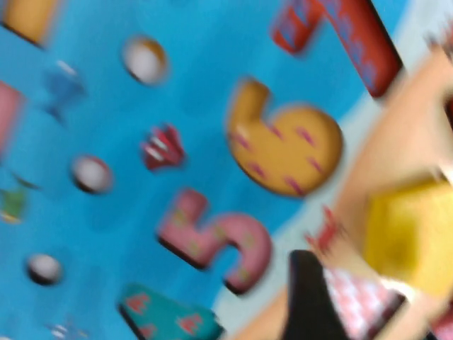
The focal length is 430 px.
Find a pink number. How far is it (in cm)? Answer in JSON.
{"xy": [239, 230], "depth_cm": 13.6}
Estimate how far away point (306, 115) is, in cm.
12.6
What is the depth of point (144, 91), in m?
0.12
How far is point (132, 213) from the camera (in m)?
0.13
